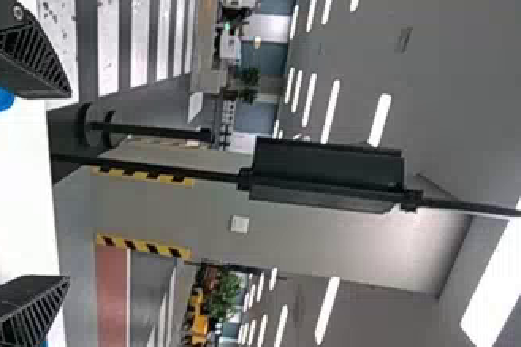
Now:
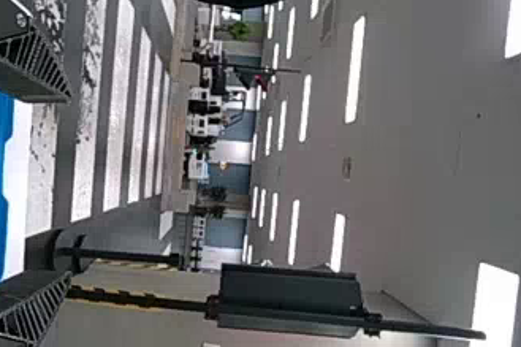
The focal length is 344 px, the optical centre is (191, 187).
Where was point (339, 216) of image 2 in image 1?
[384, 96]
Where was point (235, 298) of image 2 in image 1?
[268, 171]
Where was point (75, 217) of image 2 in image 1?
[102, 92]
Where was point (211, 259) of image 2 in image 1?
[240, 144]
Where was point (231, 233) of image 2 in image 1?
[262, 119]
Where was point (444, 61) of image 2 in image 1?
out of view
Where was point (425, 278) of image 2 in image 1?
[473, 160]
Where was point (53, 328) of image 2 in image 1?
[90, 199]
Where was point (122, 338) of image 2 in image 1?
[155, 209]
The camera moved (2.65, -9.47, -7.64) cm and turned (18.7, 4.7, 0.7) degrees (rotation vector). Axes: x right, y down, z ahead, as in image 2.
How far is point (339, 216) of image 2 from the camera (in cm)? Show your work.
Same point in image 1: (384, 96)
Lens distortion: small
With the camera's turn undone = (384, 96) rotated by (-18.7, -4.7, -0.7) degrees = (343, 210)
Shift in y = 210 − 216 = -6 px, too small to triangulate
Depth ≈ 437.2 cm
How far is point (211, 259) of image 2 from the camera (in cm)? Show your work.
Same point in image 1: (240, 144)
Lens distortion: small
With the camera's turn undone = (240, 144) rotated by (-18.7, -4.7, -0.7) degrees = (212, 257)
Shift in y = 257 − 259 = -2 px, too small to triangulate
Depth ≈ 1289.8 cm
